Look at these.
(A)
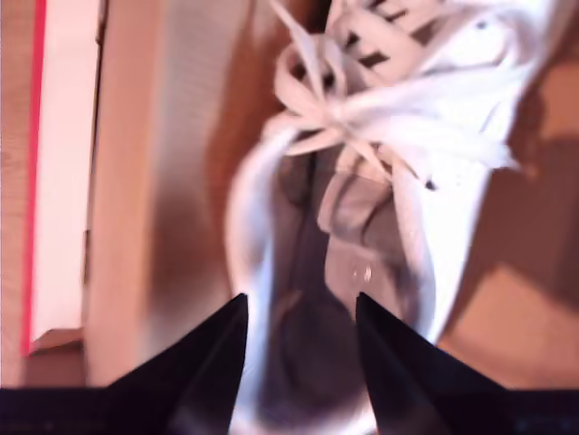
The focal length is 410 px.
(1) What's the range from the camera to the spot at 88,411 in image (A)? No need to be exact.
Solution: The spot at 88,411 in image (A) appears at a camera distance of 53 millimetres.
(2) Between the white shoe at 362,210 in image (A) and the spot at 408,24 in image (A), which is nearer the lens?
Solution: Comparing how far the spot at 408,24 in image (A) and the white shoe at 362,210 in image (A) are from the camera, the nearer is the spot at 408,24 in image (A).
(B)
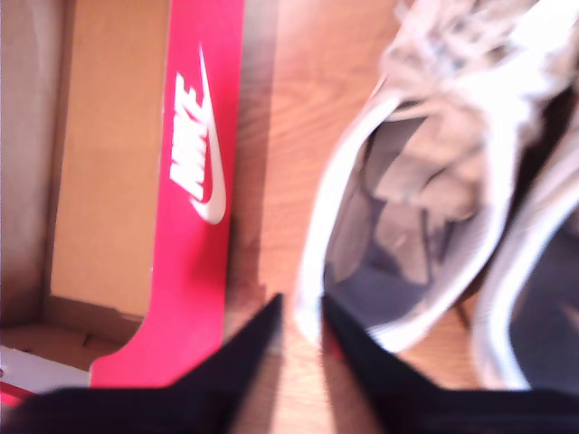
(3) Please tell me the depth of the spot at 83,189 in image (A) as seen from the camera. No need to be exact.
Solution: The camera is separated from the spot at 83,189 in image (A) by 310 millimetres.
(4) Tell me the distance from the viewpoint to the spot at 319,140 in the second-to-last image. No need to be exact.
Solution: The range from the camera to the spot at 319,140 in the second-to-last image is 147 millimetres.
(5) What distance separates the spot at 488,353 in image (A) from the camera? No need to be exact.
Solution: In camera coordinates, the spot at 488,353 in image (A) has a depth of 195 millimetres.
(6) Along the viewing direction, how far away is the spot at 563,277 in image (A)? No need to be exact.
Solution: The distance from the camera to the spot at 563,277 in image (A) is 179 millimetres.
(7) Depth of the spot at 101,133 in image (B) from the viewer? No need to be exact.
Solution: The spot at 101,133 in image (B) appears at a camera distance of 369 millimetres.
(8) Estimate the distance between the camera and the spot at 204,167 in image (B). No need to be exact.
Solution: Along the camera's viewing axis, the spot at 204,167 in image (B) is 266 millimetres out.
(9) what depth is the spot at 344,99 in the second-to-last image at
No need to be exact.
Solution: The spot at 344,99 in the second-to-last image has a depth from the camera of 132 millimetres.
